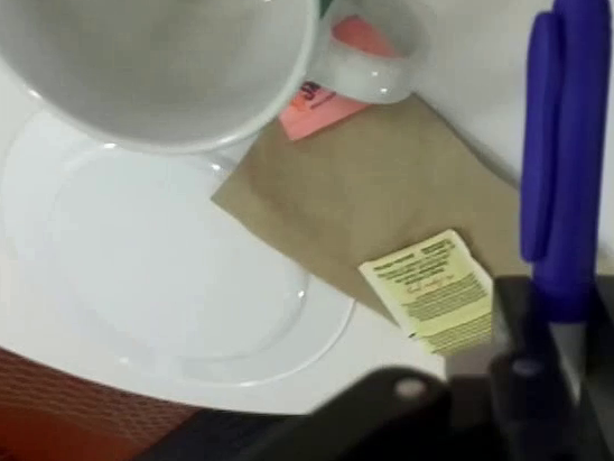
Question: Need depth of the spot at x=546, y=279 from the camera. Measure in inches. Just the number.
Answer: 5.9

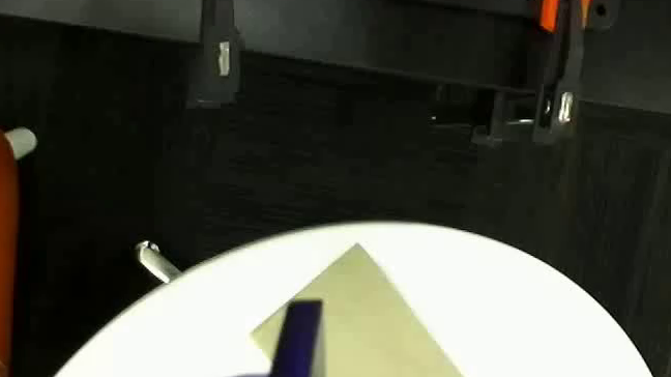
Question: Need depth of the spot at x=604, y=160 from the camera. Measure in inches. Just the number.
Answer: 56.8

